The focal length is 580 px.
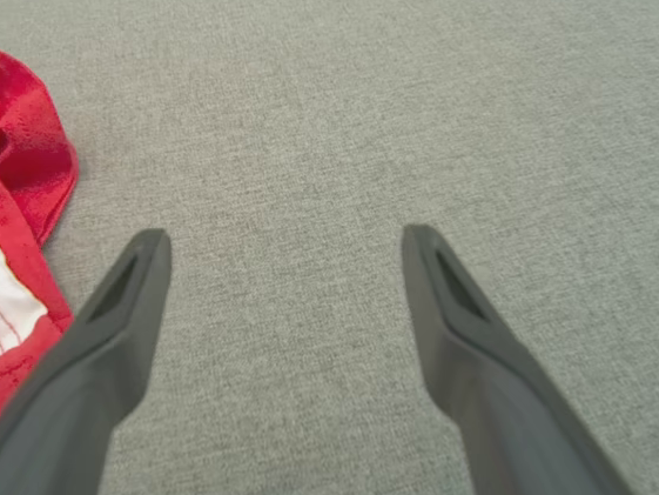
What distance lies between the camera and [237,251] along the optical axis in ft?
0.664

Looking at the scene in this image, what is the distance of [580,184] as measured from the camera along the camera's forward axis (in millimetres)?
225

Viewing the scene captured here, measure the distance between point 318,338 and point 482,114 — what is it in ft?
0.411

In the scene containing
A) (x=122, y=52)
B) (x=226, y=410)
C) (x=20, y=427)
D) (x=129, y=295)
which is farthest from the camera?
(x=122, y=52)

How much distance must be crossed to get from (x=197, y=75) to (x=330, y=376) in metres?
0.164

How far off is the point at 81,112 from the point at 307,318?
0.149m

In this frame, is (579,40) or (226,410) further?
(579,40)

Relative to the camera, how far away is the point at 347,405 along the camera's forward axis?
0.569 feet

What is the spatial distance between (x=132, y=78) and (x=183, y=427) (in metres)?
0.177

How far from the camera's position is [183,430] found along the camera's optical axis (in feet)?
0.550

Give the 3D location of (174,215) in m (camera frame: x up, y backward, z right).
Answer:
(0.012, -0.211, -0.058)

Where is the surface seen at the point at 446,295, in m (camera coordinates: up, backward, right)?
(-0.007, -0.090, 0.017)

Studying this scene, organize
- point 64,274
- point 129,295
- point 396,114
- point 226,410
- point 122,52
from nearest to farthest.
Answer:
point 129,295
point 226,410
point 64,274
point 396,114
point 122,52

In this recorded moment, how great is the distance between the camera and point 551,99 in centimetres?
25.6

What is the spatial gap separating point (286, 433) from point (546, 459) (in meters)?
0.111

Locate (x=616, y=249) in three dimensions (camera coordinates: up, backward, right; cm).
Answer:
(0.0, -20.7, 9.6)

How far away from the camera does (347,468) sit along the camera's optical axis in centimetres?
16.5

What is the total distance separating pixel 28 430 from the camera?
0.064m

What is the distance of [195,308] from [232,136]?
0.083 m

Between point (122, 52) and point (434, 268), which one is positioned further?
point (122, 52)

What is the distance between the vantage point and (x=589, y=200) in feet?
0.721

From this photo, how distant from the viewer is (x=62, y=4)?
0.336 metres
